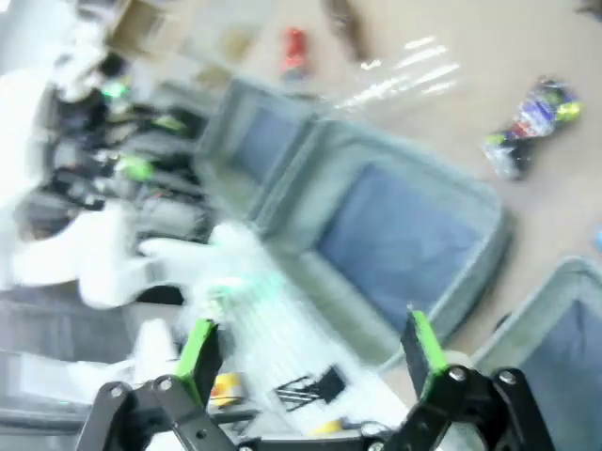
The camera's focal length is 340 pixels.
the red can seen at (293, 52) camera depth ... 24.6 inches
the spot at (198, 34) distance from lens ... 78.5 inches
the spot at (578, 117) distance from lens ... 11.3 inches
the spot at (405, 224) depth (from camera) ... 17.4 inches
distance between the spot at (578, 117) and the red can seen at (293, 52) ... 21.0 inches
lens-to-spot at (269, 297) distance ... 32.3 inches
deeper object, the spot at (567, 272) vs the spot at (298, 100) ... The spot at (298, 100)
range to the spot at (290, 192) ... 19.9 inches
